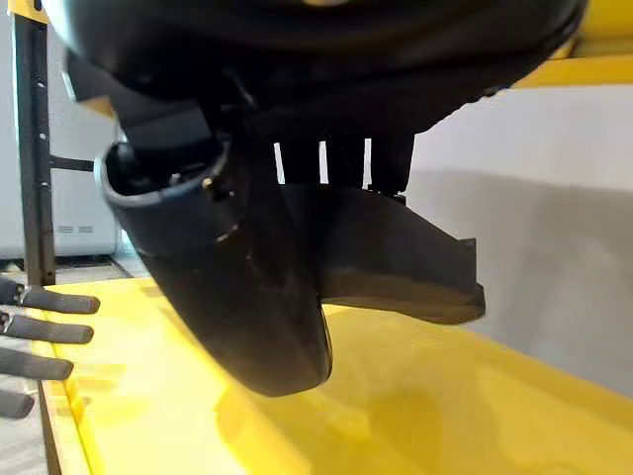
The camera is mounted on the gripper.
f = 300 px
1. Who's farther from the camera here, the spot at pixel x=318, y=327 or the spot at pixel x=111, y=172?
the spot at pixel x=318, y=327
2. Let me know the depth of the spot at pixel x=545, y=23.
4.8cm
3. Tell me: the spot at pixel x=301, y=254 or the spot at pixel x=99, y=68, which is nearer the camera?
the spot at pixel x=99, y=68
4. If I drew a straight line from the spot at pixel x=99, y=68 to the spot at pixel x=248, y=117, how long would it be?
2.5cm
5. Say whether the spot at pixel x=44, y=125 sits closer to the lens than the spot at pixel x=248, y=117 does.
no
